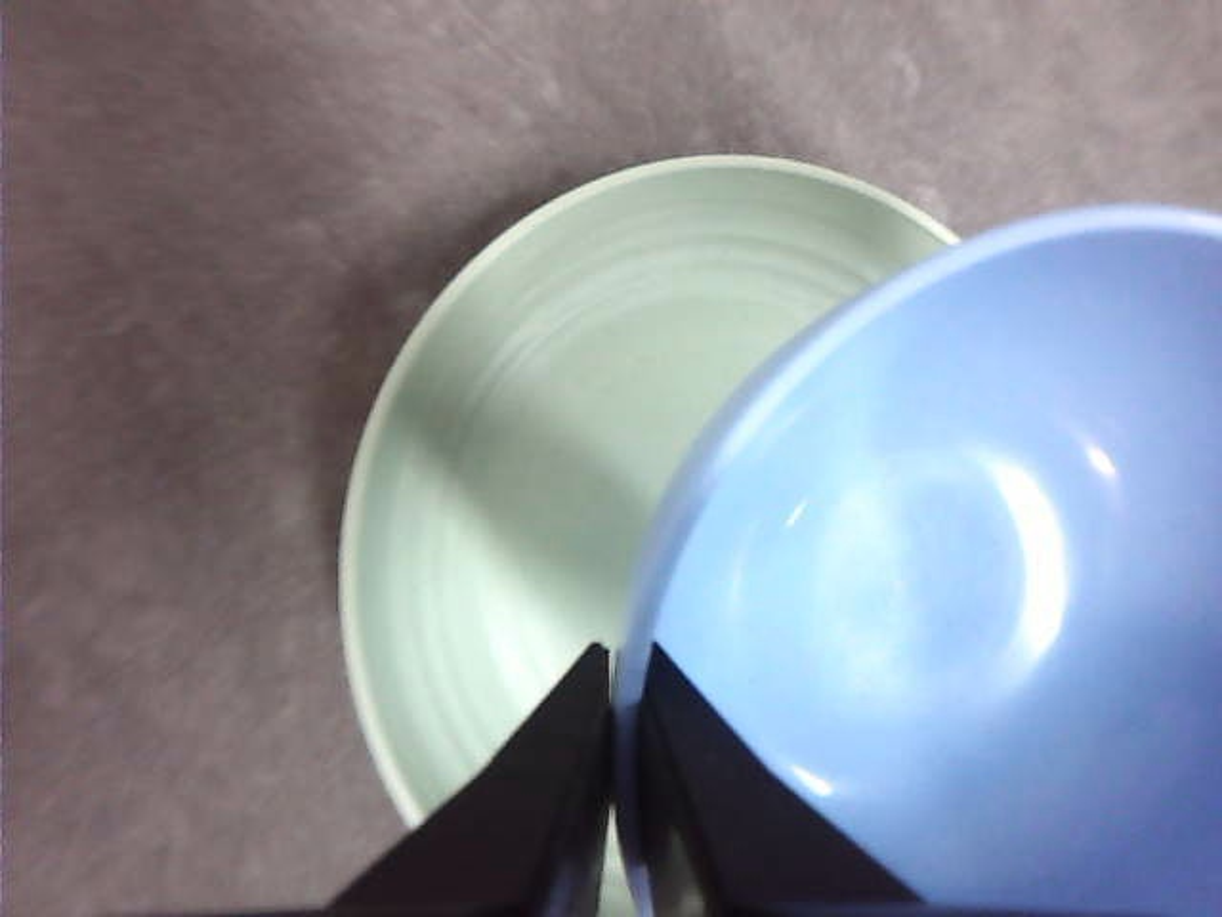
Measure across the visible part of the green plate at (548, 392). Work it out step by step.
True span: about 16.3 cm
Edge pixels: (351, 684), (785, 161)
Span in pixels = sqrt((785 - 351)^2 + (684 - 161)^2) = 680 px
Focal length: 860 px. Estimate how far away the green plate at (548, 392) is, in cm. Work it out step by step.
Depth = focal length * true span / span in pixels = 860 * 16.3 / 680 = 20.6 cm
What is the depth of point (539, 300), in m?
0.216
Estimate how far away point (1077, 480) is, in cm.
15.6
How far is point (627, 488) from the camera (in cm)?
22.6
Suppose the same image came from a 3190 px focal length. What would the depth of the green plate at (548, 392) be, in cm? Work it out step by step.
Depth = focal length * true span / span in pixels = 3190 * 16.3 / 680 = 76.5 cm
